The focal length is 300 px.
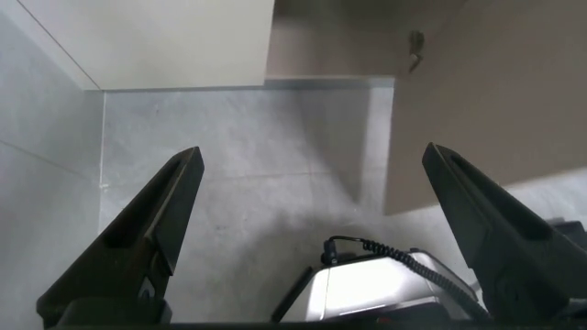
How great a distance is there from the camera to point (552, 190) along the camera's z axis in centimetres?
89.9

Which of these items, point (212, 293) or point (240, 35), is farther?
point (212, 293)

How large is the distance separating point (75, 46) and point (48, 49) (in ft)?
0.151

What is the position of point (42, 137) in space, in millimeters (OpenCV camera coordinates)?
(-451, -56, 538)

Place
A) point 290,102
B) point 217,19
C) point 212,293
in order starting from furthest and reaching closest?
1. point 290,102
2. point 212,293
3. point 217,19

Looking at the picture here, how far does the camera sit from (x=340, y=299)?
22.07 inches

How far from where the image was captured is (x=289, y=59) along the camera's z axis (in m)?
0.716

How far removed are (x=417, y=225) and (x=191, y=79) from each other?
2.340 ft

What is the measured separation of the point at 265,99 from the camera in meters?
0.847

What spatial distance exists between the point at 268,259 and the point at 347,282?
0.262 metres

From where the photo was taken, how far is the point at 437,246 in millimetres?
851

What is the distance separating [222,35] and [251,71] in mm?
130

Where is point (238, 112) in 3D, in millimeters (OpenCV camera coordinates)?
(-145, -157, 827)

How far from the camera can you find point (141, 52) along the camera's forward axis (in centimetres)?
54.9

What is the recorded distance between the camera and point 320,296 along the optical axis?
0.562 metres

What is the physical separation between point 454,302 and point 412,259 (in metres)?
0.107

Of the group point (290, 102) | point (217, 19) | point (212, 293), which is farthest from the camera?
point (290, 102)

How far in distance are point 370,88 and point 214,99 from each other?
18.06 inches

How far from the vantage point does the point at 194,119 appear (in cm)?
80.0

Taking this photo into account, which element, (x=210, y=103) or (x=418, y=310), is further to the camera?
(x=210, y=103)

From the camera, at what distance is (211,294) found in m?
0.732

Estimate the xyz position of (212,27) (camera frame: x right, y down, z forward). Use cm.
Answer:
(-13.5, -24.6, 51.4)

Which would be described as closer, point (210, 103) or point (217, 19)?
point (217, 19)
